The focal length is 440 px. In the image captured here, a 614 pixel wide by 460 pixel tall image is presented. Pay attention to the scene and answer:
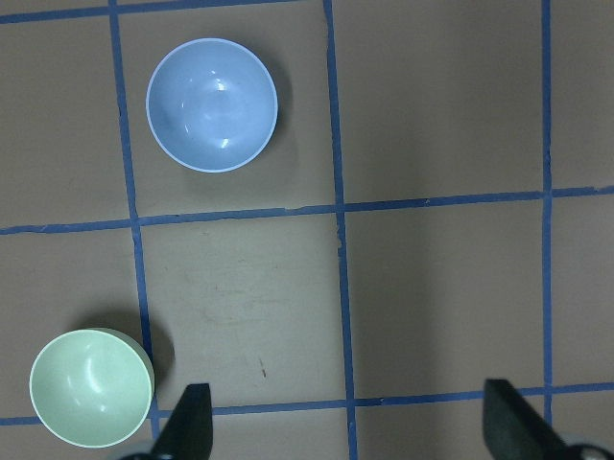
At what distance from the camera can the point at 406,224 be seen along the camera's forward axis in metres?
0.522

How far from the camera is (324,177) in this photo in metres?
0.517

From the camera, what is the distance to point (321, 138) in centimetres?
51.2

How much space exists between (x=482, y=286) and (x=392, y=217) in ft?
0.443

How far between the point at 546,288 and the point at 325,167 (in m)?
0.299

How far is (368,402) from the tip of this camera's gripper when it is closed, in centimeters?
41.7

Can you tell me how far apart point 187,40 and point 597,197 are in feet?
1.654

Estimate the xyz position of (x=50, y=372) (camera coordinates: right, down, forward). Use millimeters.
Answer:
(-295, 160, 505)

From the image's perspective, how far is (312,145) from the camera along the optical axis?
0.513 metres

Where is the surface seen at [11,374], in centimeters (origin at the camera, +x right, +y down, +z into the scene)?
(-36.9, 17.6, 54.7)

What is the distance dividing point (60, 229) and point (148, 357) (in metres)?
0.184

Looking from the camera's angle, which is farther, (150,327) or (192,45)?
(150,327)

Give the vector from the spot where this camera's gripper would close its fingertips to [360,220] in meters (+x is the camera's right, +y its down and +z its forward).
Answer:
(0.047, -0.070, 0.361)

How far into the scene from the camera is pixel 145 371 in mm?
486

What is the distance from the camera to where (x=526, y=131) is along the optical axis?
20.04 inches

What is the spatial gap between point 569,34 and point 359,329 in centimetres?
41.3

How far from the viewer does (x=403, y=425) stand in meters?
0.547

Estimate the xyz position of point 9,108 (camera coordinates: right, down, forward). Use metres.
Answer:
(-0.347, -0.142, 0.512)

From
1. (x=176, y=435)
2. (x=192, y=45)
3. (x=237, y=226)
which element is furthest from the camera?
(x=237, y=226)

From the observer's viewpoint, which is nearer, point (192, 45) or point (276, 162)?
point (192, 45)

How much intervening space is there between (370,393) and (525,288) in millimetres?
223

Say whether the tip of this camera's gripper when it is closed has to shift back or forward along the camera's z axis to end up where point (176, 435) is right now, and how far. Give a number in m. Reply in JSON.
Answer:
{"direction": "back", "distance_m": 0.046}

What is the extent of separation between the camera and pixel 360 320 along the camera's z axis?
0.534 m

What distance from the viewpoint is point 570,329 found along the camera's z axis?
533 millimetres

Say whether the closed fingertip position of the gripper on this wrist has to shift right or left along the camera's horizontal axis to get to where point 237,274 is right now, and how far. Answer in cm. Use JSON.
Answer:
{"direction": "left", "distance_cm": 9.8}

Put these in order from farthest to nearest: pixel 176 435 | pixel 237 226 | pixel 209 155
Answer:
pixel 237 226 → pixel 209 155 → pixel 176 435

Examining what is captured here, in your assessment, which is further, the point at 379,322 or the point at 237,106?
the point at 379,322
